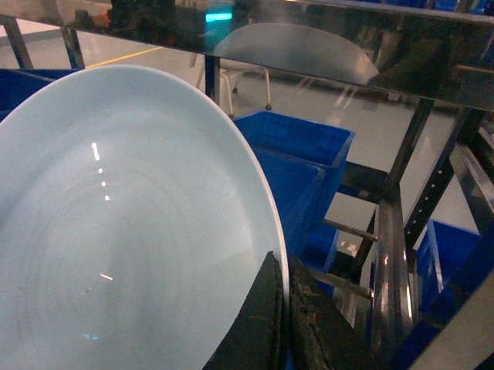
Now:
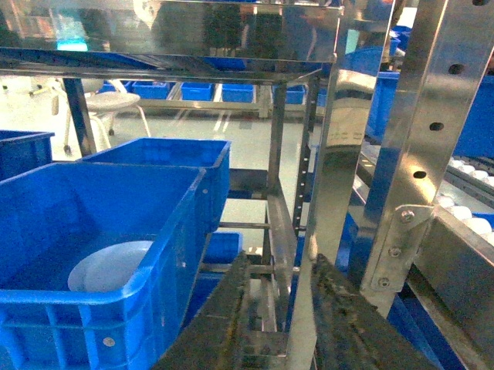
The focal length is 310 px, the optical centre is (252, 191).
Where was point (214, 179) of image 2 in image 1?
[329, 179]
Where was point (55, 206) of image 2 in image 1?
hidden
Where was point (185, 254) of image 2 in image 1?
hidden
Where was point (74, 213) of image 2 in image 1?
hidden
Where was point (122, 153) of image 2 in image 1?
[243, 123]
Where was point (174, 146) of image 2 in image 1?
[294, 125]
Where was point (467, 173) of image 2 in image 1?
out of view
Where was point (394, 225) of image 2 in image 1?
out of view
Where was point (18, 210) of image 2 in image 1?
hidden
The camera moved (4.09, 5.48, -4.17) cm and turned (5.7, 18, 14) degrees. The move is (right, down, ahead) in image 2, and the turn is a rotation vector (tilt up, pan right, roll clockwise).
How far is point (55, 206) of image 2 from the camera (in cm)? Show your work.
Same point in image 1: hidden, so can't triangulate
Depth by eye ≈ 64.6 cm
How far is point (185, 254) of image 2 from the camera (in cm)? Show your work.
Same point in image 1: hidden, so can't triangulate
Depth by eye ≈ 46.9 cm
